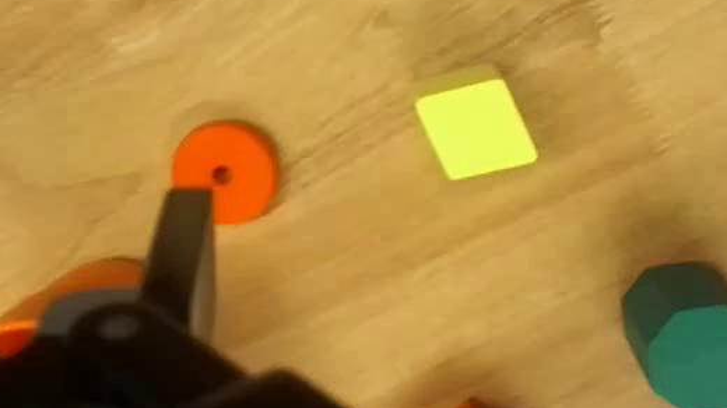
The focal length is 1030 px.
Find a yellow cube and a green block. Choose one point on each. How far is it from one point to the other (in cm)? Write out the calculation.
Yellow cube: pixel (467, 113), depth ≈ 32.0 cm
Green block: pixel (698, 337), depth ≈ 32.0 cm
Difference across the image ≈ 10.0 cm
Depth difference = 32.0 - 32.0 = 0.0 cm
Total distance = sqrt(difference across the image^2 + depth difference^2) = sqrt(10.0^2 + 0.0^2) = 10.0 cm
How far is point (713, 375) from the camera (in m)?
0.322
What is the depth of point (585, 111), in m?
0.350
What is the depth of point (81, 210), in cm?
37.7
